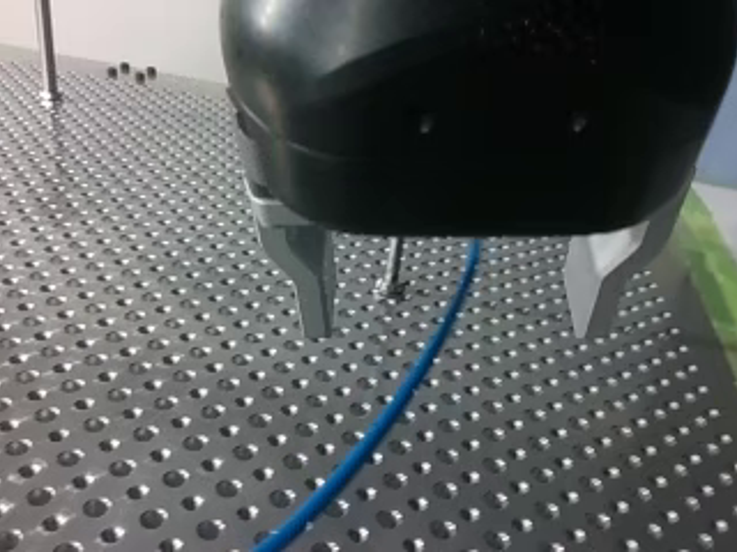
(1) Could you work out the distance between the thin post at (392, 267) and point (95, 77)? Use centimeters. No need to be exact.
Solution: The distance is about 48 cm.
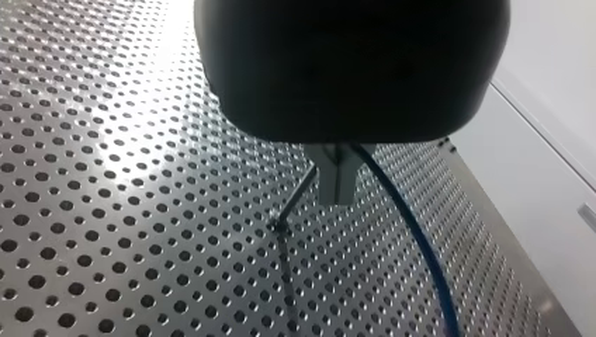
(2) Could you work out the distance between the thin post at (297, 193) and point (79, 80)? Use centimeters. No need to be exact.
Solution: The distance is about 22 cm.
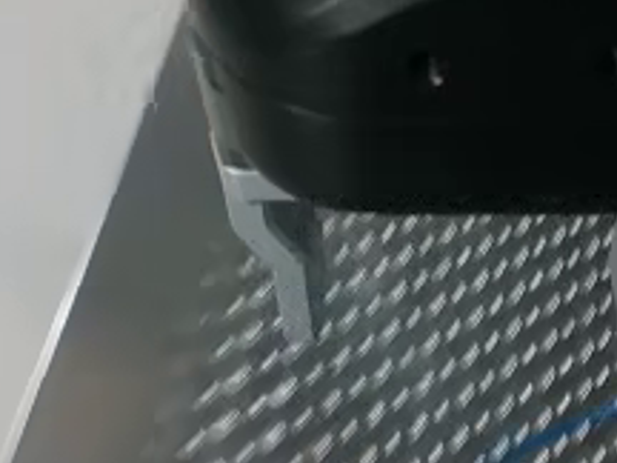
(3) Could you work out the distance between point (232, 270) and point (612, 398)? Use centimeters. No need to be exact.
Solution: The distance is about 19 cm.
